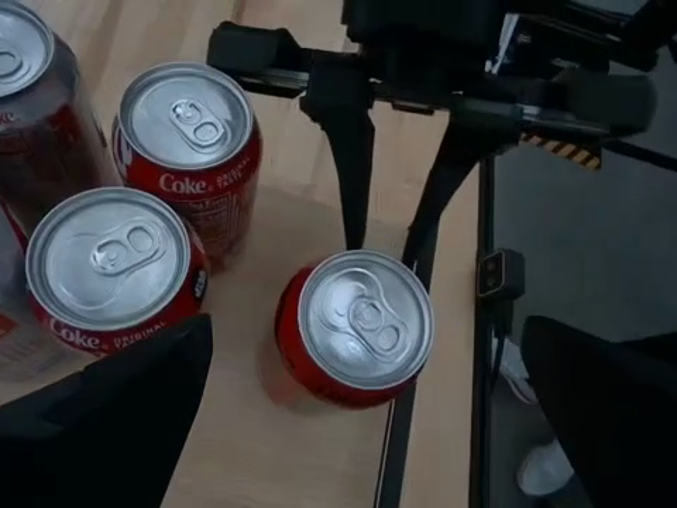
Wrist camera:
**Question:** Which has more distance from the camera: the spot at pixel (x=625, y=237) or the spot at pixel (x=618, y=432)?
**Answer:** spot at pixel (x=625, y=237)

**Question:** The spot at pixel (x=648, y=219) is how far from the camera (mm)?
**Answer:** 1723

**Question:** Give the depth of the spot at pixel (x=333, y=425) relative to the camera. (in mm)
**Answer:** 273

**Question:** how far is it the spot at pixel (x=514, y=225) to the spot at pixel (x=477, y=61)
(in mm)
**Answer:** 1471

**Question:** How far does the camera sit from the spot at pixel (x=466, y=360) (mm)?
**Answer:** 467

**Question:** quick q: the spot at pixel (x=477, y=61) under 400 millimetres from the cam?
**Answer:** Yes.

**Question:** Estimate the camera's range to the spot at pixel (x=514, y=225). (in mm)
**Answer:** 1562

